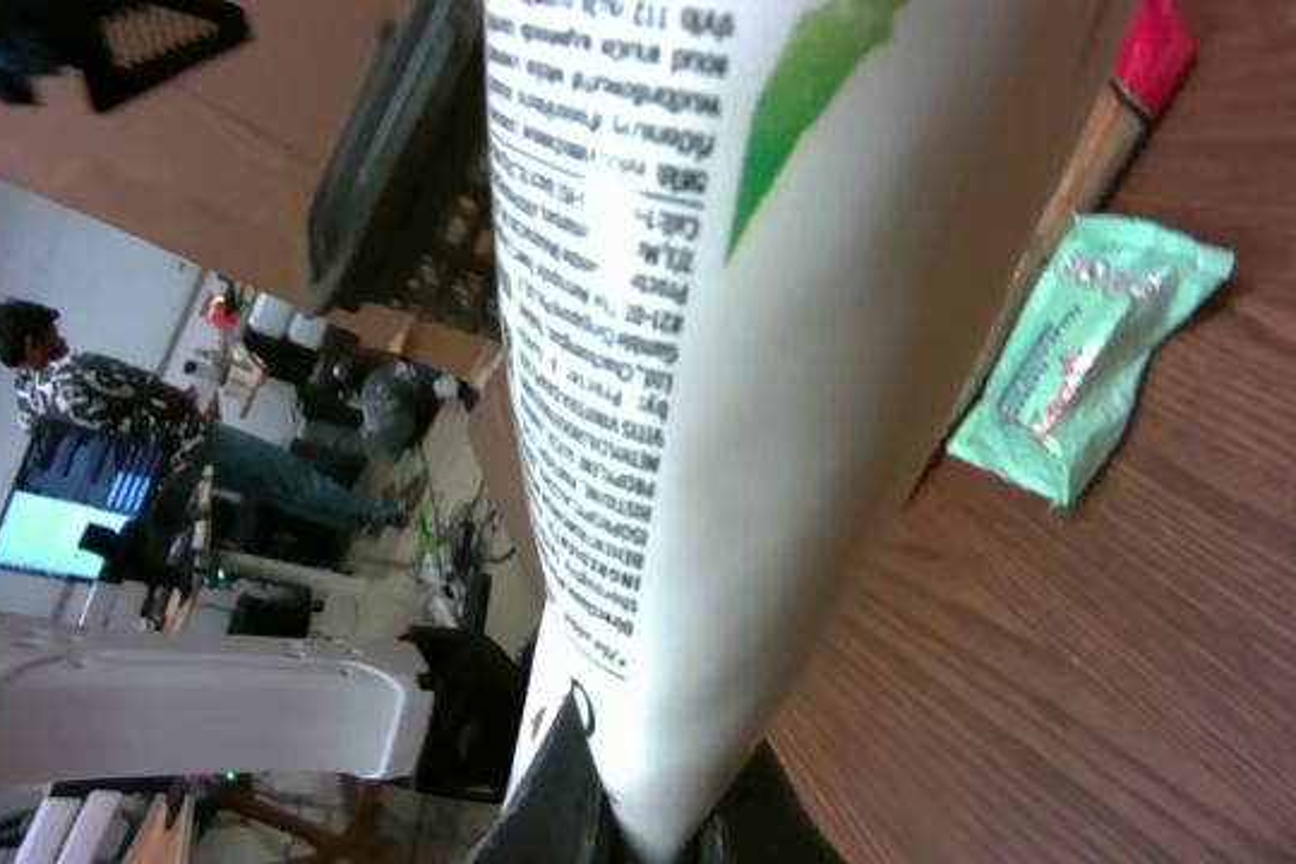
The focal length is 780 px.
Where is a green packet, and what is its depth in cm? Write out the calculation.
Location: (1129, 277)
Opposite edges: (1001, 476), (1163, 229)
Span in the image = √((1163 - 1001)² + (476 - 229)²) = 295 px
True span ≈ 12.4 cm
Distance = focal length · true span / span in the image = 780 · 12.4 / 295 = 32.8 cm
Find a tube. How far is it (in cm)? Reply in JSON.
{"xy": [776, 164], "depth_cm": 4.8}
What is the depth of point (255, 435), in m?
3.326
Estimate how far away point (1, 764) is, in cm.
30.7
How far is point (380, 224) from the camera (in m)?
0.393
